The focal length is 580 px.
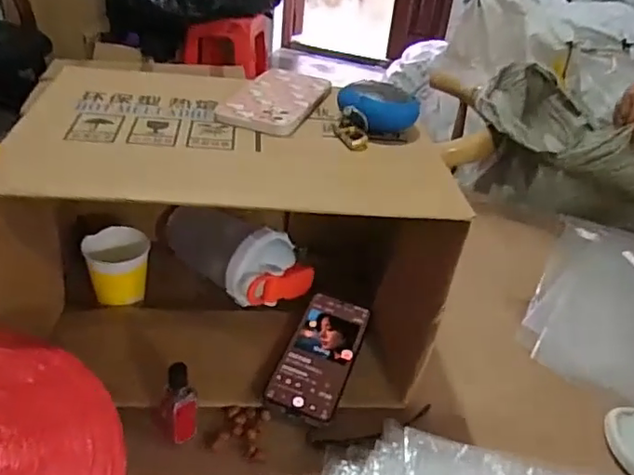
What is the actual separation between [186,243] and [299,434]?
299mm

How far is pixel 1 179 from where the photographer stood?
443mm

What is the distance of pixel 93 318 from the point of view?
0.62 meters

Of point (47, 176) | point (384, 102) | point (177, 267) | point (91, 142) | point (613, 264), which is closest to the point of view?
point (47, 176)

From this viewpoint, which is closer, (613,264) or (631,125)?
(613,264)

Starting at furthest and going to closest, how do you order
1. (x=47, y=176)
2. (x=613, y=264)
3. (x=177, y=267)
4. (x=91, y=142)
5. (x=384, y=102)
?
(x=613, y=264)
(x=177, y=267)
(x=384, y=102)
(x=91, y=142)
(x=47, y=176)

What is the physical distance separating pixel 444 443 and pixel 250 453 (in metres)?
0.18

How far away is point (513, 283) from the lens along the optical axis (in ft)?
2.74

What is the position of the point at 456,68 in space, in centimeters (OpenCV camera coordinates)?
(60.1, -73.0, 250.5)

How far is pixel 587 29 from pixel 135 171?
2.52m

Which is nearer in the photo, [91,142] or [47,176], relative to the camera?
[47,176]

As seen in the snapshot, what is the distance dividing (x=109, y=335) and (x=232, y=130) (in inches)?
9.64

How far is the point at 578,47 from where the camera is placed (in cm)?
244.9

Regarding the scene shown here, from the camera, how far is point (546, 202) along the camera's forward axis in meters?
1.11

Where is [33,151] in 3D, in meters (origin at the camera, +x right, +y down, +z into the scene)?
(-0.240, -0.073, 0.492)

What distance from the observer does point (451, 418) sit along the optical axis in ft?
2.00

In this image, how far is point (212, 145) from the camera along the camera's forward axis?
542 mm

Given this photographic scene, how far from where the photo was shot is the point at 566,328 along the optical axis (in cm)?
75.2

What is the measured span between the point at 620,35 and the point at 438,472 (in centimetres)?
259.9

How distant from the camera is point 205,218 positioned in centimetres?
73.5

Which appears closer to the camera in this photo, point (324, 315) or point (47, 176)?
point (47, 176)

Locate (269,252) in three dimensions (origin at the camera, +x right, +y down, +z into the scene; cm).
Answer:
(-5.7, 1.8, 69.5)

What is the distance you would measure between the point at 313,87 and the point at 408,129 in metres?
0.14
